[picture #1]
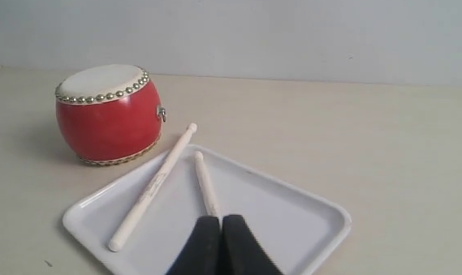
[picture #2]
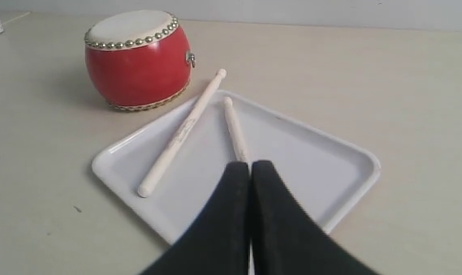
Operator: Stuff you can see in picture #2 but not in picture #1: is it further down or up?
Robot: Down
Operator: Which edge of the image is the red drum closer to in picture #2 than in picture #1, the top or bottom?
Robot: Top
